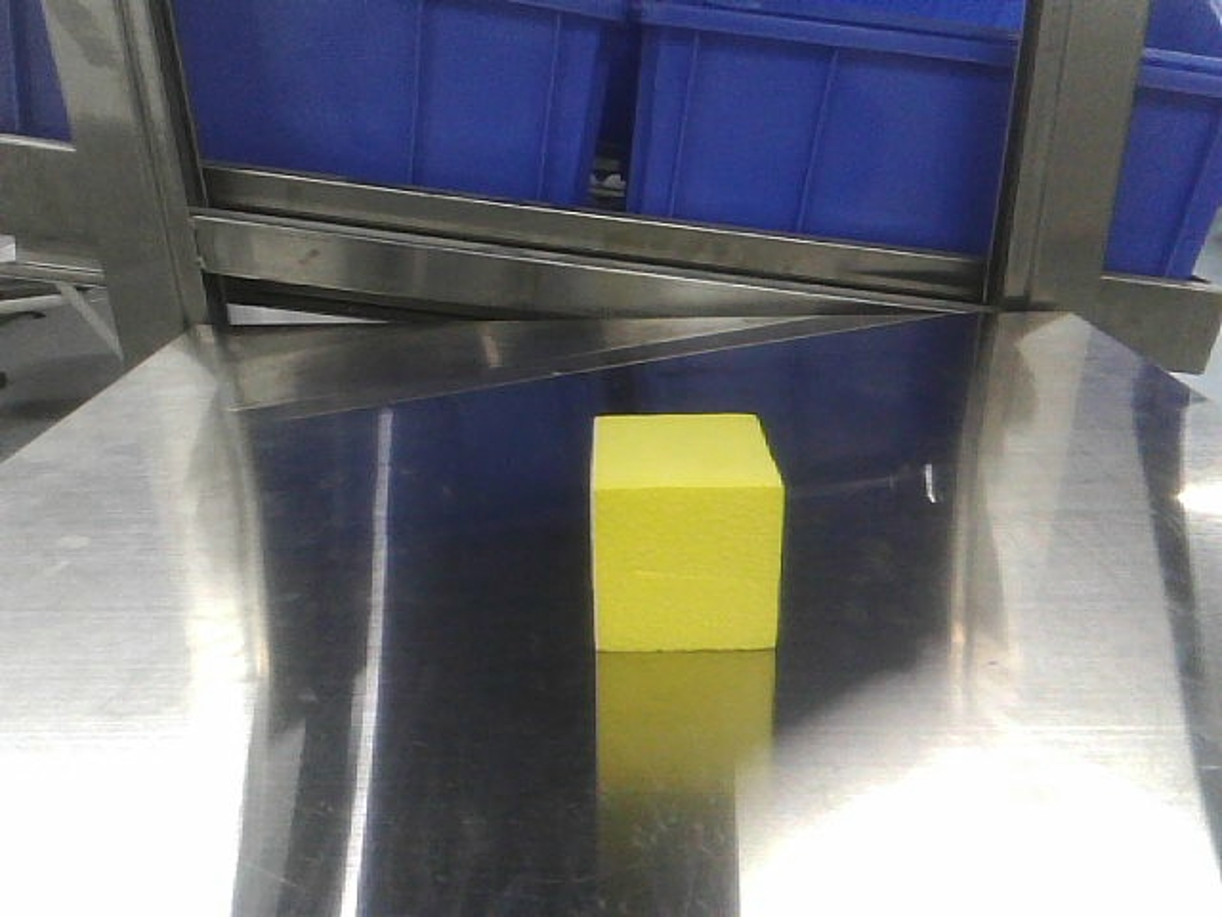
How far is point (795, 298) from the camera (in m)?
0.699
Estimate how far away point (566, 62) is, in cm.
70.5
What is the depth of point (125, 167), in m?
0.626
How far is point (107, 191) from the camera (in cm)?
63.7
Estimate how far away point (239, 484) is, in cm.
75.5
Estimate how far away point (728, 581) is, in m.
0.298
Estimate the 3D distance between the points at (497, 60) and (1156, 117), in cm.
49.5
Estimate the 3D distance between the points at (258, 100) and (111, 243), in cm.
15.9
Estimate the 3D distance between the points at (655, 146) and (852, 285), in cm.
18.2
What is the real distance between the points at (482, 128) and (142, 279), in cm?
27.2
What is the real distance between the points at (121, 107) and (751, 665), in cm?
55.5
